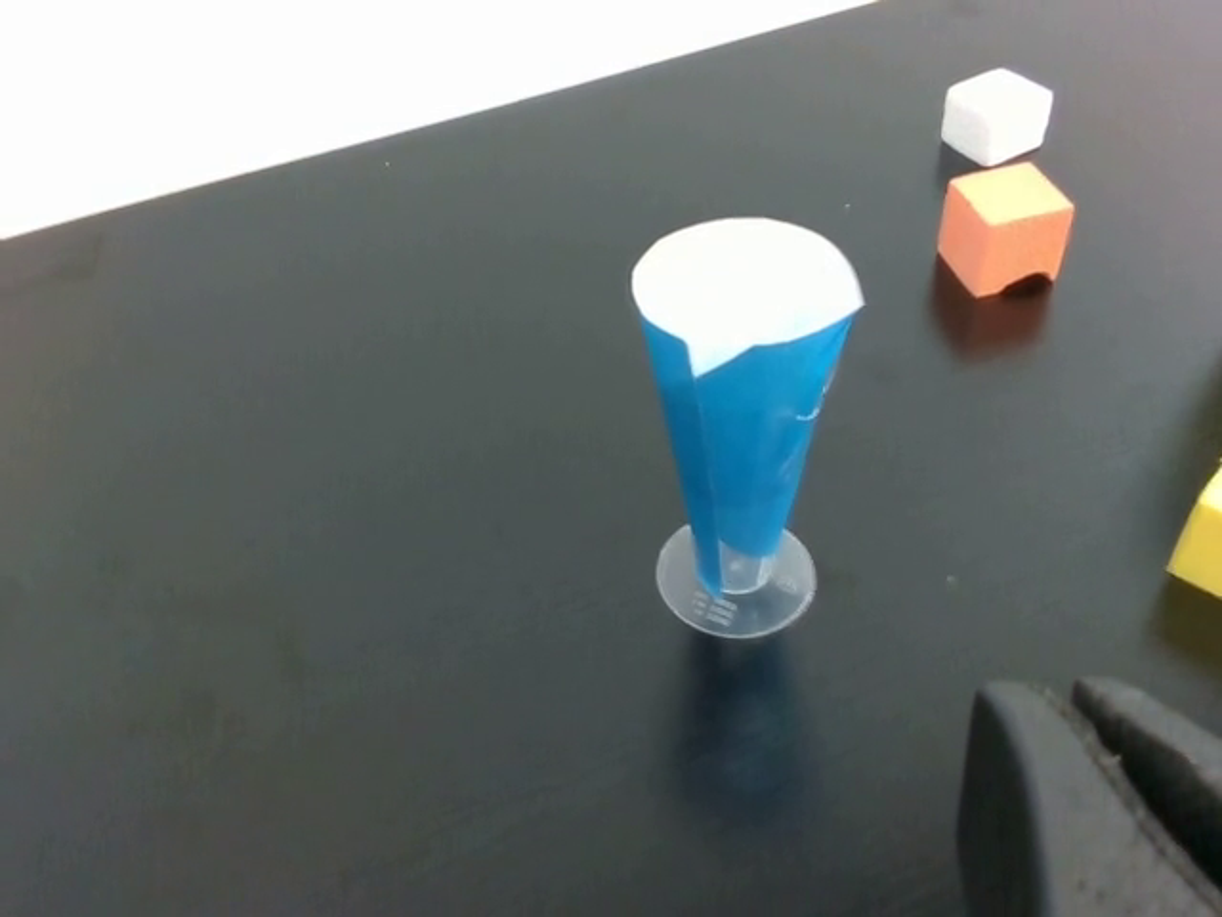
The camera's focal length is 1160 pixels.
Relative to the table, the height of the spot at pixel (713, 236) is 13 cm.
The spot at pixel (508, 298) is 0 cm above the table.
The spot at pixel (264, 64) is 5 cm above the table.
